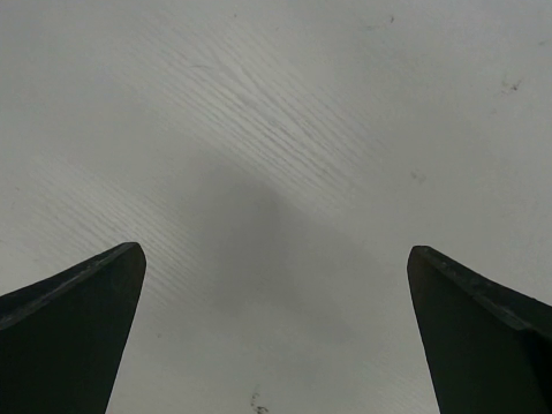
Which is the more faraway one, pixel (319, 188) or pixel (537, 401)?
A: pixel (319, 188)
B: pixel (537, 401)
A
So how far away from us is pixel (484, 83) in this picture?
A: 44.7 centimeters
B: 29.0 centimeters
B
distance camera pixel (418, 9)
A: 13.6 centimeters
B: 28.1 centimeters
B
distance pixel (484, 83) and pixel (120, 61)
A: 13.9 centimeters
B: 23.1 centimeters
B
